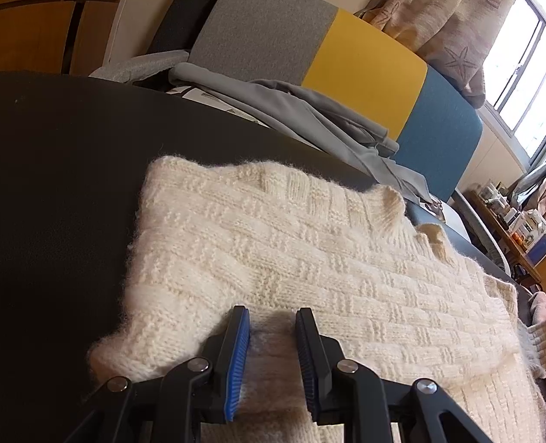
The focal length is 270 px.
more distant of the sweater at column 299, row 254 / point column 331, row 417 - the sweater at column 299, row 254
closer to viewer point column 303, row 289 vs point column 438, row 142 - point column 303, row 289
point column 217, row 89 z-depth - 61 centimeters
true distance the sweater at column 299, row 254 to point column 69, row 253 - 13 centimeters
